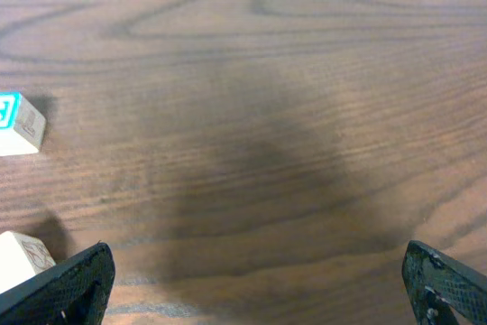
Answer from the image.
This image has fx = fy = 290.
hmm, the blue-faced cube... left of my hand or right? Use a full sentence.

The lateral correction needed for the blue-faced cube is to the left.

how far in front of the tool tip is the blue-faced cube, along the approach
No need to be exact. Use a full sentence.

Moving straight along its axis, the tool tip reaches the level of the blue-faced cube after 10 centimetres.

